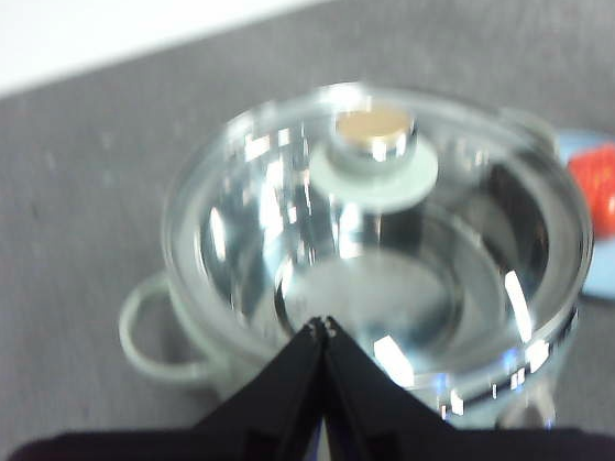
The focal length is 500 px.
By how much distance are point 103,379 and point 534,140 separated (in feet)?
1.125

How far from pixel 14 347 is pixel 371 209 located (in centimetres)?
31.5

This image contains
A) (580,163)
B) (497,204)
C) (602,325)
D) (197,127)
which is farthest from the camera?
(197,127)

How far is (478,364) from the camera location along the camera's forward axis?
0.211 metres

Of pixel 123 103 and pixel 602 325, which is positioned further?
pixel 123 103

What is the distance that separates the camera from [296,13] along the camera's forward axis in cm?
74.5

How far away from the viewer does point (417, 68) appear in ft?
2.025

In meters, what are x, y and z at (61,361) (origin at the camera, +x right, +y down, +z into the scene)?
(-0.187, 0.100, 0.387)

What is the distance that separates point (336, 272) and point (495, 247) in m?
0.126

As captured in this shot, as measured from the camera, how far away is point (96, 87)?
2.118 ft

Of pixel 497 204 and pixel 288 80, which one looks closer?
pixel 497 204

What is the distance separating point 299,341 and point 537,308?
0.165m

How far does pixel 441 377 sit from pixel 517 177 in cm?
15.9

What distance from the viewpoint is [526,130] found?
317 millimetres

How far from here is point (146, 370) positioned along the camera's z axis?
24.4 cm

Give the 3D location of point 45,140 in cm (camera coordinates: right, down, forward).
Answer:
(-29.6, -10.2, 57.7)

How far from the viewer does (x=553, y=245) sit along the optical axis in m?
0.268

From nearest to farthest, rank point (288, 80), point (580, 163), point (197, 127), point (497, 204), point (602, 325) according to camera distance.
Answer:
point (497, 204)
point (602, 325)
point (580, 163)
point (197, 127)
point (288, 80)

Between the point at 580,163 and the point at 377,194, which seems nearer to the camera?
the point at 377,194

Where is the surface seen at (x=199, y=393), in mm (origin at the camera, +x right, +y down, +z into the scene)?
(-77, 117, 362)

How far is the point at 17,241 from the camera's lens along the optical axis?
1.559 feet

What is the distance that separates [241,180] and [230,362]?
14.0 centimetres

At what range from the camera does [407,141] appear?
240mm
